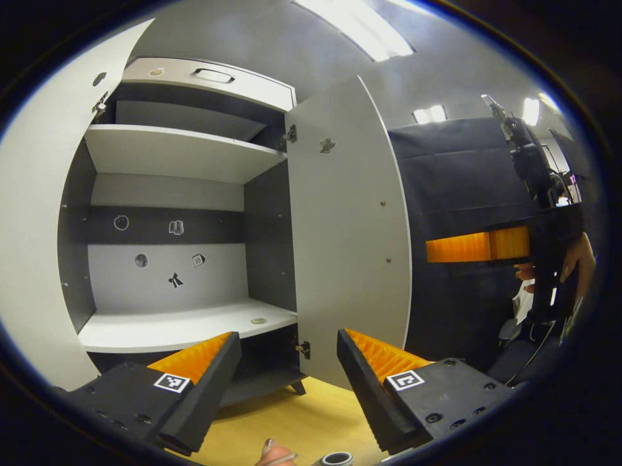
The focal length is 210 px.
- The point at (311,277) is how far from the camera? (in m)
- 0.42 m.
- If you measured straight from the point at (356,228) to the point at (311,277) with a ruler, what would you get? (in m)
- 0.15 m.
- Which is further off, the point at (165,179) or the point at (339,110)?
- The point at (165,179).
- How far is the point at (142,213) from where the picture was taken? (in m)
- 0.43 m.
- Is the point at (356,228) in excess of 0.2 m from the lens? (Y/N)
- Y.
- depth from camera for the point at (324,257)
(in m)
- 0.39 m.
